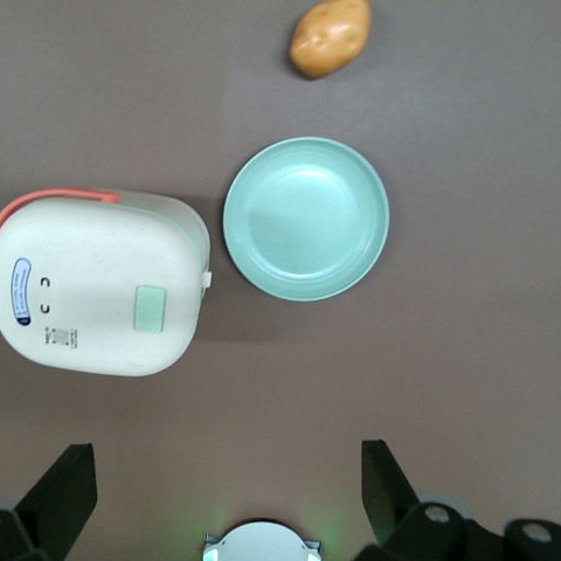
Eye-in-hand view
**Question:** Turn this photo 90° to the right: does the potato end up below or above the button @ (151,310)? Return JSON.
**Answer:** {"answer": "below"}

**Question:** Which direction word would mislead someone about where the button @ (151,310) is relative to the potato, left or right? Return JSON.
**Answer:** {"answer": "right"}

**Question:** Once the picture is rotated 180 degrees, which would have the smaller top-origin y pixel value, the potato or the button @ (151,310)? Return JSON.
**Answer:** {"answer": "the button"}

